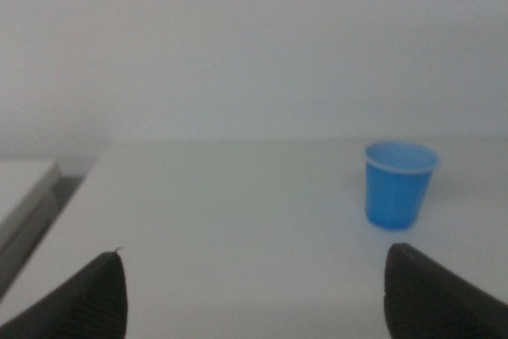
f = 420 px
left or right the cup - right
